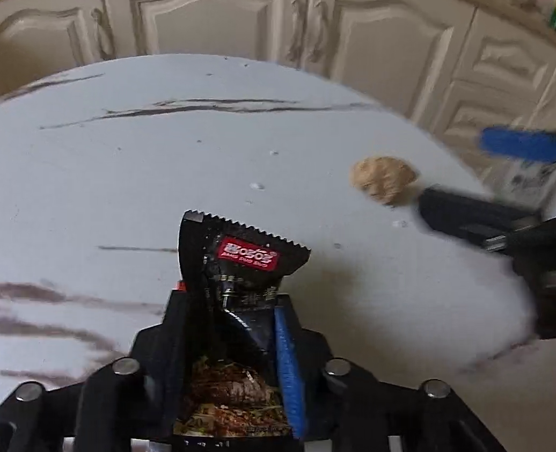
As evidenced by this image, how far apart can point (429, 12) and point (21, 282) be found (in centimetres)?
92.8

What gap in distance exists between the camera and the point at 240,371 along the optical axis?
10.9cm

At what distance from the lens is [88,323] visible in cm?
15.2

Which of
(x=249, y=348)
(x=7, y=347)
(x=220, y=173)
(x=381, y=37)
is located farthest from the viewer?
(x=381, y=37)

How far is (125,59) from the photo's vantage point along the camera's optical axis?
0.996 feet

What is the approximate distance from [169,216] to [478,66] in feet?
3.33

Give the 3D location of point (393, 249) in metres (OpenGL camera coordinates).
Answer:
(0.072, -0.014, -0.202)

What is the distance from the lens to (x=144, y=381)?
76 millimetres

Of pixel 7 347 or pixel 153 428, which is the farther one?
pixel 7 347

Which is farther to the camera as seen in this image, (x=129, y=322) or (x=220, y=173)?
(x=220, y=173)

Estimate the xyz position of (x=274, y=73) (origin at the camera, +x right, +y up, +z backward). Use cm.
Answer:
(0.0, 14.5, -30.3)

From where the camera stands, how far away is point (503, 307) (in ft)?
0.61

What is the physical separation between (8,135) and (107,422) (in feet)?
0.96

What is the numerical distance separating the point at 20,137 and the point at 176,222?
0.588ft

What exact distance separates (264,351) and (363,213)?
0.430 ft

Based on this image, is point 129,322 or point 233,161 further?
point 233,161

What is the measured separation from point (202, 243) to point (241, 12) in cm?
69.7

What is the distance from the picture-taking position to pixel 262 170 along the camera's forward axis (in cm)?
22.7

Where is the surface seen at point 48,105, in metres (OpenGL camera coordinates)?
(-0.212, 0.115, -0.251)

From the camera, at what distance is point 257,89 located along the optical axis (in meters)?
0.28

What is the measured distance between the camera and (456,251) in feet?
0.68

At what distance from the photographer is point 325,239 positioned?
0.20 metres

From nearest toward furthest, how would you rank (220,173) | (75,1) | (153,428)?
(153,428) → (220,173) → (75,1)
